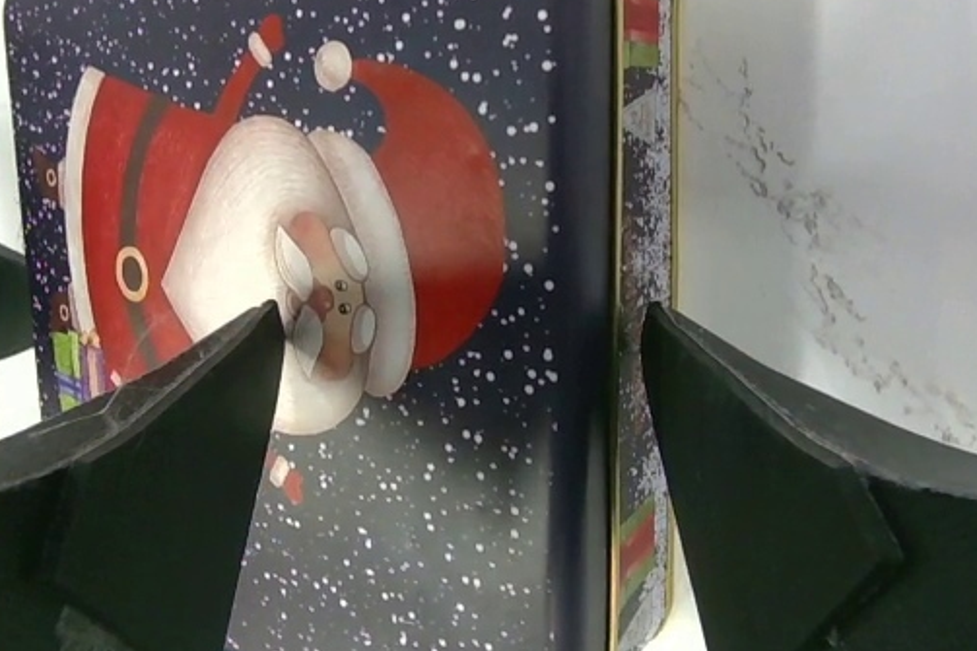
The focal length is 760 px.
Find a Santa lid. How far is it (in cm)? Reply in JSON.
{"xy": [430, 191], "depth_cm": 13.0}
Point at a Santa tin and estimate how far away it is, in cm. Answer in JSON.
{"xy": [379, 113], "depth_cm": 13.4}
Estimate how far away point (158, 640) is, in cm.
9.1
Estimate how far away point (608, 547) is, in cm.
13.2
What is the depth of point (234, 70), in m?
0.15
